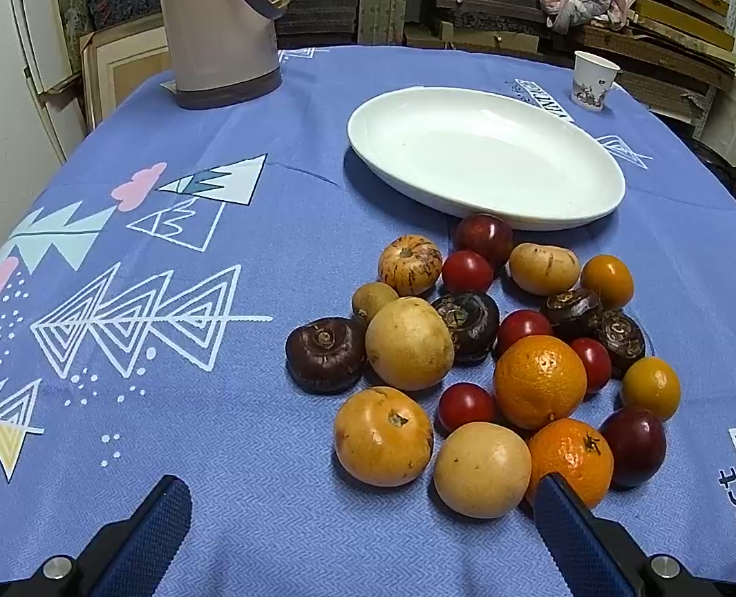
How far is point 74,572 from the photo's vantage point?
0.055 metres

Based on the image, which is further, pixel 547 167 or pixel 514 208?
pixel 547 167

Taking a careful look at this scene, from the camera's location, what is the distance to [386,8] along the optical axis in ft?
4.107

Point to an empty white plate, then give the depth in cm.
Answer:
(484,154), 39.5 cm

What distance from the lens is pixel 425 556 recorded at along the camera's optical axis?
6.25 inches

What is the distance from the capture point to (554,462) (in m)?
0.157

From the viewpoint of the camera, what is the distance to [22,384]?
0.214 m

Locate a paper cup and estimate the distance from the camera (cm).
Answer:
[594, 81], 51.6 cm

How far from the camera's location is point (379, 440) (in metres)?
0.167

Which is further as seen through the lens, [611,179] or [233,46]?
[233,46]

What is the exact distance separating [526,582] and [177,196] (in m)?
0.394

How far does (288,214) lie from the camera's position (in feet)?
1.089

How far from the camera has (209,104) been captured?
0.520 metres

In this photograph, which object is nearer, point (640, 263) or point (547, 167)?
point (640, 263)

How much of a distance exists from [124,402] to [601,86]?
69.7 centimetres

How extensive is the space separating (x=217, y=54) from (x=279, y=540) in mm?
558

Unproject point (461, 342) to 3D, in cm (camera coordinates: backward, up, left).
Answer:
(-22.1, -2.3, -5.0)

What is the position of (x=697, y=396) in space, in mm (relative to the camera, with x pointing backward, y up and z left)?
(-213, -56, -219)

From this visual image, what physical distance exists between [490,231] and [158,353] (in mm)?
222
